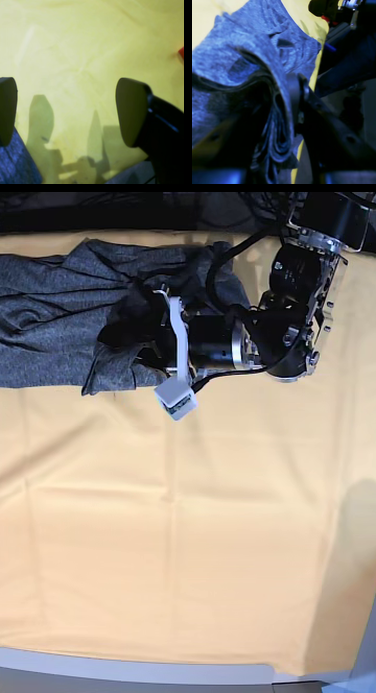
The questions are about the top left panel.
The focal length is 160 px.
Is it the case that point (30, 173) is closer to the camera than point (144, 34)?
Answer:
yes
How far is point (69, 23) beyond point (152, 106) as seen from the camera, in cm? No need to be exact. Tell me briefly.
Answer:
Relative to point (152, 106), point (69, 23) is further back by 11cm.
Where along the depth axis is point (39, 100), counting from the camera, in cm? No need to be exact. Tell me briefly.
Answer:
In camera coordinates, point (39, 100) has a depth of 17cm.
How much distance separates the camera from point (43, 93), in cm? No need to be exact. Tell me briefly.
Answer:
The camera sees point (43, 93) at a depth of 17cm.
